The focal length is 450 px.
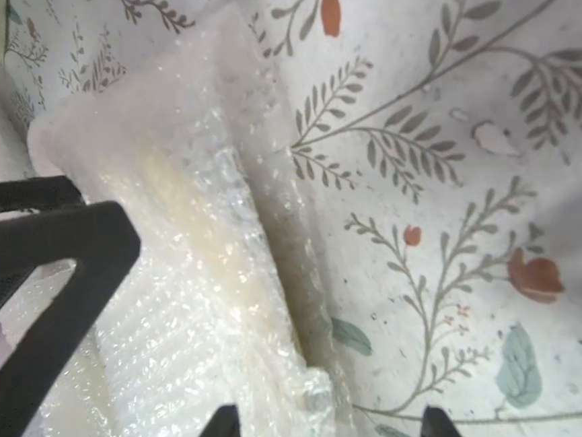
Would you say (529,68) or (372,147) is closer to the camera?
(529,68)

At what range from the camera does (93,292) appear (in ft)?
0.391

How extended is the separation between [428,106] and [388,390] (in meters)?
0.094

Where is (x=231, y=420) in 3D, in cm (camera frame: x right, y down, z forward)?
(-1.1, 3.7, 9.4)

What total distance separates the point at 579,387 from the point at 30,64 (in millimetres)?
334

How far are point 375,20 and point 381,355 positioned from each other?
9.9 centimetres

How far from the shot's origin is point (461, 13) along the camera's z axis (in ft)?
0.305

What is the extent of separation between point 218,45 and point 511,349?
0.125m

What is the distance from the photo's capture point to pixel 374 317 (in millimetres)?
148

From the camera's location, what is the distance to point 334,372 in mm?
175

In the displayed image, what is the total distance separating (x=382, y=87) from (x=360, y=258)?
0.052 m

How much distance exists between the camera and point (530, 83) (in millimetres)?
88

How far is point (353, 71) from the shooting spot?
0.119 m

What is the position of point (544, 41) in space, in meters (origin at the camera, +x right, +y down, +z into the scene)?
(0.051, -0.033, 0.083)

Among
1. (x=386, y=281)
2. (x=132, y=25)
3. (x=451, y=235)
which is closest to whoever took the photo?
(x=451, y=235)

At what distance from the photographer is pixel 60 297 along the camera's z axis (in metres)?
0.114

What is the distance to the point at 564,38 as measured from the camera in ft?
0.263

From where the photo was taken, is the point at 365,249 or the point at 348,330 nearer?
the point at 365,249

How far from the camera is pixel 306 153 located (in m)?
0.144

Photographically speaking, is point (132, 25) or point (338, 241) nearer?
point (338, 241)

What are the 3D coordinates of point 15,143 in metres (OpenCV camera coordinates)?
(-0.197, -0.052, 0.341)

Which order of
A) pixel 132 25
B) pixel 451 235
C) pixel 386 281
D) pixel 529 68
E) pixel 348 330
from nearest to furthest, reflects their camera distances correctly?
pixel 529 68
pixel 451 235
pixel 386 281
pixel 348 330
pixel 132 25
